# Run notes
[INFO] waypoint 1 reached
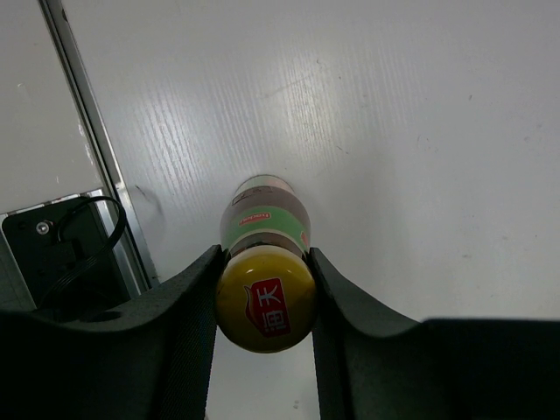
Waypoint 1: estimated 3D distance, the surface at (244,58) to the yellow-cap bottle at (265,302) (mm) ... 218
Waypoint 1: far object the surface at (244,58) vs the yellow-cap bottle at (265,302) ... surface at (244,58)
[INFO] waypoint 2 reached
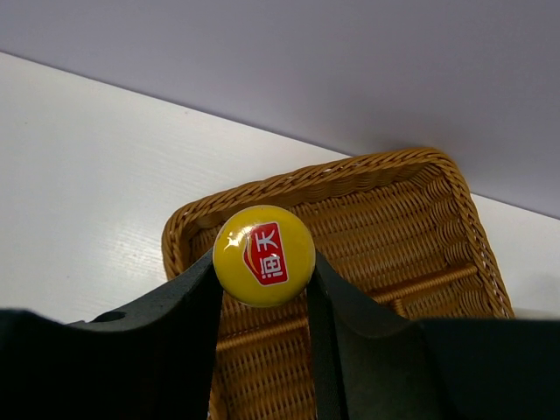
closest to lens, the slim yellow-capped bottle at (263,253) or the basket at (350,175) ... slim yellow-capped bottle
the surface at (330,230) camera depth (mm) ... 363
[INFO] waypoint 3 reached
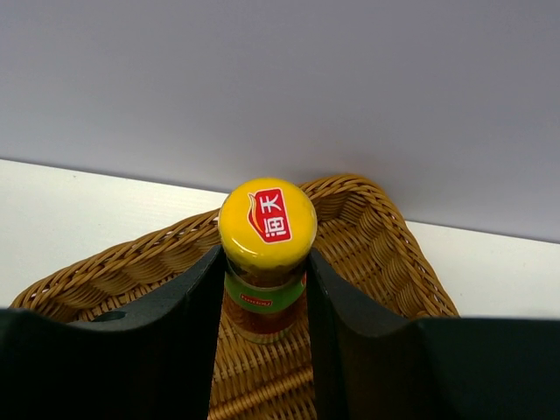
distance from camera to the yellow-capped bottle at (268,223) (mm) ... 119
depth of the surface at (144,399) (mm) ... 66
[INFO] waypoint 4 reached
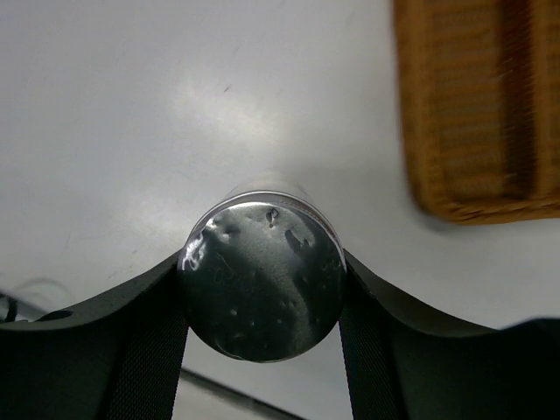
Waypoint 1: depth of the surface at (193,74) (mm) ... 264
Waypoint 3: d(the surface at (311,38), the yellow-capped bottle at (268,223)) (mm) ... 106
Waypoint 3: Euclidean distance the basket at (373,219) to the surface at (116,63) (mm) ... 214
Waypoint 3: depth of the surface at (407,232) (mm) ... 261
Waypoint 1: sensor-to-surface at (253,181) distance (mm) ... 248
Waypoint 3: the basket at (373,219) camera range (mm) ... 282
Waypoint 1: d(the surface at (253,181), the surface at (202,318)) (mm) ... 156
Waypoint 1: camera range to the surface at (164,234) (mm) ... 284
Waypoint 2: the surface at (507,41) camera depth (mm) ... 202
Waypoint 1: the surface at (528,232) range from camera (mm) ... 310
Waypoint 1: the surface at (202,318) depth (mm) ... 101
